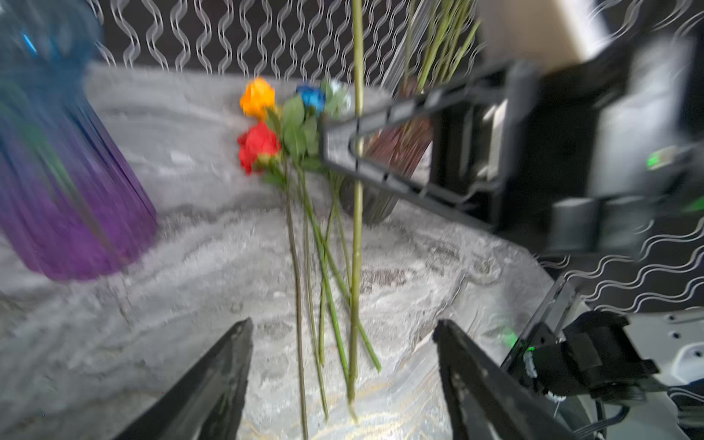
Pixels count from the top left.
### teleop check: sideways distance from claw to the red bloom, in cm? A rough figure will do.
left: 14 cm

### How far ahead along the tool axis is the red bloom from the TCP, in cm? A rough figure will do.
approx. 33 cm

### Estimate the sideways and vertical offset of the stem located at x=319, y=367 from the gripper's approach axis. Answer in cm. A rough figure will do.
left: 3 cm / down: 20 cm

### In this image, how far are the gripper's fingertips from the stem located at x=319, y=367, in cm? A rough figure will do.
approx. 23 cm

